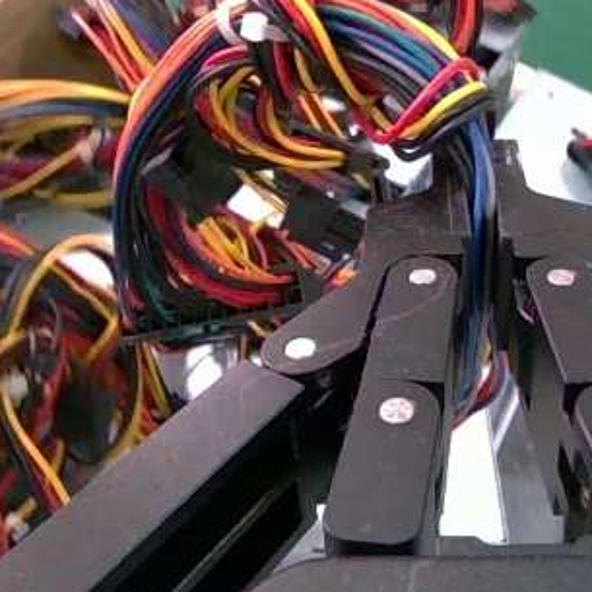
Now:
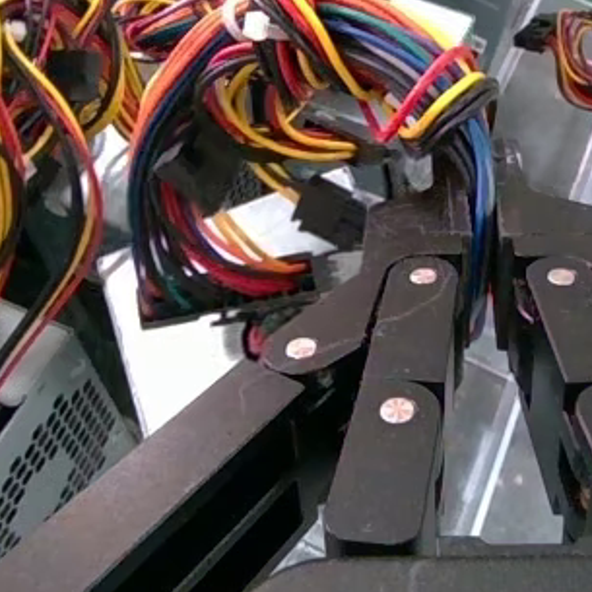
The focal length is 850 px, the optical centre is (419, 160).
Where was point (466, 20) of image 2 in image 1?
hidden
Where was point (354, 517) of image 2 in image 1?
on the gripper
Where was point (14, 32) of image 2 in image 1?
[15, 390]
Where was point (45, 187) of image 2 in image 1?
hidden
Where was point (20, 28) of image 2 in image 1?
[23, 383]
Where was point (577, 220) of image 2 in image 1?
on the gripper
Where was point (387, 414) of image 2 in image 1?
on the gripper
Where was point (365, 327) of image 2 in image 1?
on the gripper
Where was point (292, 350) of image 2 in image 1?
on the gripper
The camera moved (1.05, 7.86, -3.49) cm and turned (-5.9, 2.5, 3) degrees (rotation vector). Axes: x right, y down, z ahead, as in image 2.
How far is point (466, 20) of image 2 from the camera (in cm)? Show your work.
Same point in image 1: hidden, so can't triangulate
Depth by eye: about 40.1 cm
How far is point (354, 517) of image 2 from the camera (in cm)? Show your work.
Same point in image 1: it moves with the camera, so can't triangulate
Depth by eye: about 7.7 cm
